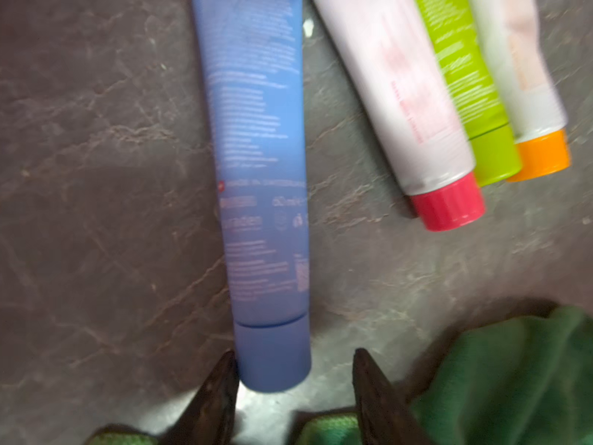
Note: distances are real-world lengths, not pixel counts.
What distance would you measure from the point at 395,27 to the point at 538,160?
9.9 centimetres

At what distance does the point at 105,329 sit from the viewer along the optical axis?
94mm

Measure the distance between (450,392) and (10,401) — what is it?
0.183 meters

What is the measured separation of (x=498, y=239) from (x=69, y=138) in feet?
0.729

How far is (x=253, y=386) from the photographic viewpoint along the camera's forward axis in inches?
3.61

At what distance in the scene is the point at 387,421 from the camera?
0.209 feet

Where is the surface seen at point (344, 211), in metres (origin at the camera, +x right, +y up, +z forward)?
(0.024, 0.005, 0.123)

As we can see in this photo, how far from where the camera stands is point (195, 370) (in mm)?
104

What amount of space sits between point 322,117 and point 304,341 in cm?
9.3

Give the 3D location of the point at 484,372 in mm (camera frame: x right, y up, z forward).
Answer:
(100, -75, 134)

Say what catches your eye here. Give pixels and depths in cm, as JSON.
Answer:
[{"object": "toothpaste tube", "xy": [262, 173], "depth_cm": 8.9}, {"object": "orange cap", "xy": [542, 156], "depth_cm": 12.8}, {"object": "red cap", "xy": [450, 203], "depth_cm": 11.0}]

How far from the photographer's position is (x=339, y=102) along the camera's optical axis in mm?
120

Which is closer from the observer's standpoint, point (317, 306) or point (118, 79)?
point (118, 79)

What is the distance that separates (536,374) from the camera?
131mm

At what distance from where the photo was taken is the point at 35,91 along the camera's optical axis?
86 mm

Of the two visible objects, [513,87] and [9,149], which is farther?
[513,87]

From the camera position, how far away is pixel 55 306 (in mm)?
89

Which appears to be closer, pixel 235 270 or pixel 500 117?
pixel 235 270
